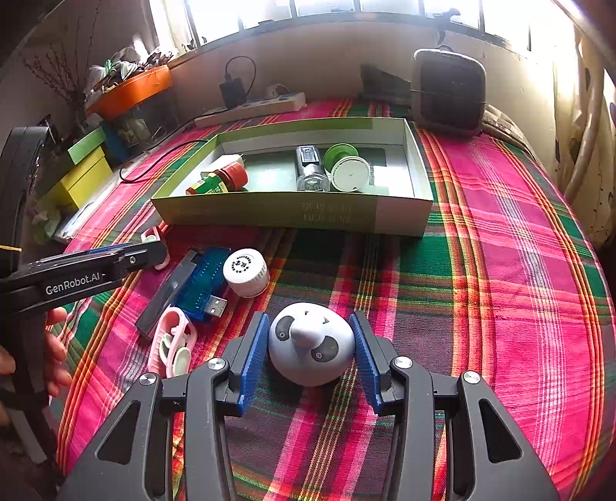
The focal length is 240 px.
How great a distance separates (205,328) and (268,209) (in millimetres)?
95

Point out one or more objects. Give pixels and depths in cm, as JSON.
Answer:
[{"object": "white cap", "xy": [246, 272], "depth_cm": 13.8}, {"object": "black bar", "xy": [166, 293], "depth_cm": 14.9}, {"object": "blue USB stick", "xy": [204, 281], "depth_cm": 14.7}, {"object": "white panda-faced dome", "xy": [312, 343], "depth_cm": 10.1}, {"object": "black speaker", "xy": [449, 89], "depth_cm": 22.3}]

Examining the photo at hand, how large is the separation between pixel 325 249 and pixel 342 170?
0.226 feet

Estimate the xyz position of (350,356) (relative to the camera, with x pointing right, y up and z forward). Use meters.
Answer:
(0.020, -0.045, 0.102)

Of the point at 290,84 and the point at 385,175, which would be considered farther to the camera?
the point at 290,84

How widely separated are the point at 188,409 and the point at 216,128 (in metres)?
0.52

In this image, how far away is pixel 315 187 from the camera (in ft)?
0.63

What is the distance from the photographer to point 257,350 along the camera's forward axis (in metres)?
0.09

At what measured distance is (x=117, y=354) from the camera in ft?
0.42

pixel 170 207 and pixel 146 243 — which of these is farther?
pixel 170 207

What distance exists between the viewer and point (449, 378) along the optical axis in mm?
69

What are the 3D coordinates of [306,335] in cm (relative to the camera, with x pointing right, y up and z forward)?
(0.0, -3.4, 10.1)

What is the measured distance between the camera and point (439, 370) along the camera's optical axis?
101 mm

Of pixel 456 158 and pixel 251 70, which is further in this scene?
pixel 251 70

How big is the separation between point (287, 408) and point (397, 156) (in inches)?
9.76

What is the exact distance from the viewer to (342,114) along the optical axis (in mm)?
357

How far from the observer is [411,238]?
0.16 metres

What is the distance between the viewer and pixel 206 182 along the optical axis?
0.624 ft
